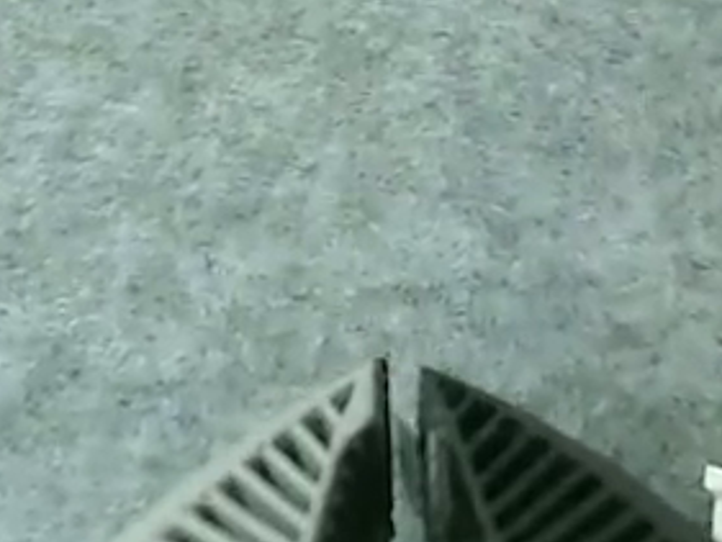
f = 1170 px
camera depth of the spot at pixel (155, 268): 198 millimetres
the spot at pixel (507, 253) depth value: 196 millimetres
the spot at pixel (512, 42) depth: 209 millimetres
